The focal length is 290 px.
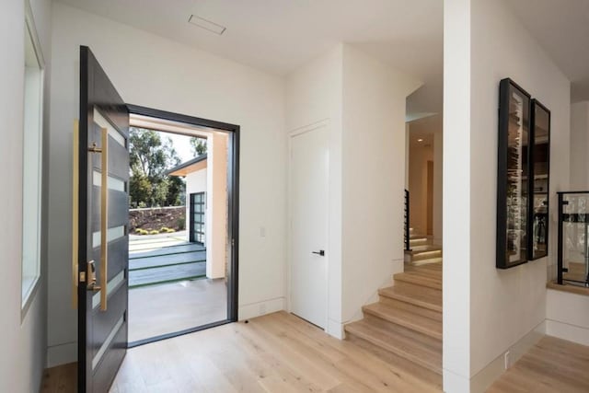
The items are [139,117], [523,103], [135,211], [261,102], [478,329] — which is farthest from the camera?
[135,211]

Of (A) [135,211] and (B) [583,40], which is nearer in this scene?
(B) [583,40]

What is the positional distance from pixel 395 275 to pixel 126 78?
3708 millimetres

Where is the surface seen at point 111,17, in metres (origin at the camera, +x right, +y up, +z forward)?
(-1.72, 1.69, 2.76)

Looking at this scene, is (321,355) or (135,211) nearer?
(321,355)

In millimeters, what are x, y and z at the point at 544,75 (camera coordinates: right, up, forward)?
(2766, 1345, 3246)

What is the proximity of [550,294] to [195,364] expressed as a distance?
3.84 meters

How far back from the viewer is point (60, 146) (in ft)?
8.33

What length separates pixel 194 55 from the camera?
3.32 metres

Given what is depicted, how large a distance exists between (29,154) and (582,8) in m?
4.64

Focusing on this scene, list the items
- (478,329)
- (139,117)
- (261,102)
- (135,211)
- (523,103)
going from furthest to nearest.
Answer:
1. (135,211)
2. (261,102)
3. (139,117)
4. (523,103)
5. (478,329)

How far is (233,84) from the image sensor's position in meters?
3.63

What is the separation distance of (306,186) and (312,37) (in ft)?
5.46

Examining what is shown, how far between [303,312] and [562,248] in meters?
3.10

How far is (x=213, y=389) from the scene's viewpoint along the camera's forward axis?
229cm

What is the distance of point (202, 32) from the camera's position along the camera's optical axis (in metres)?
3.01

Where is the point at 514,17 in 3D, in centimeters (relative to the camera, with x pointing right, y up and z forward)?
(200, 162, 266)

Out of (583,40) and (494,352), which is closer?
(494,352)

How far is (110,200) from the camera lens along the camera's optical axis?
226cm

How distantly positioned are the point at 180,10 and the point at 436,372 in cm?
382

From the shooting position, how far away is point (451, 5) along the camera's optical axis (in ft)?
7.34

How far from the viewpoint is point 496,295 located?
2404 millimetres

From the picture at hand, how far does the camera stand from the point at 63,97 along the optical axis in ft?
8.40
